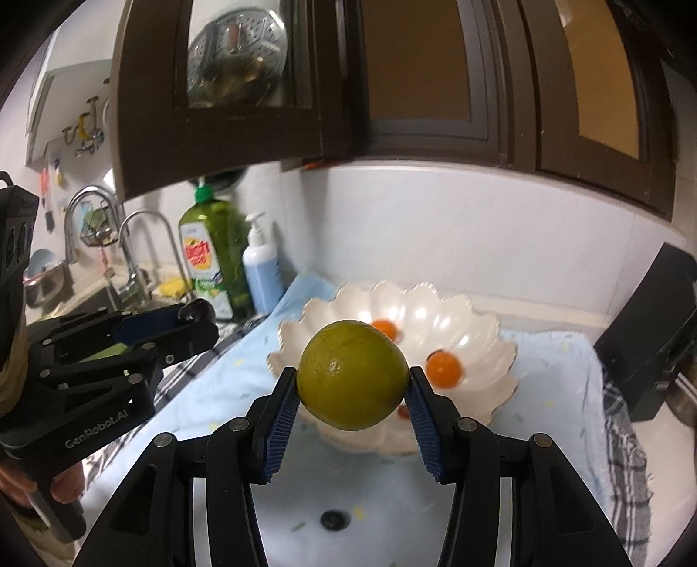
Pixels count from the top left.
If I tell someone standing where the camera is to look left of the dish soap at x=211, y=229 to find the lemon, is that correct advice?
no
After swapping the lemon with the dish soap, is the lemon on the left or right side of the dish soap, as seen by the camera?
left
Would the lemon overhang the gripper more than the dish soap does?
no
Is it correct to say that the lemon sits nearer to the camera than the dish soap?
yes
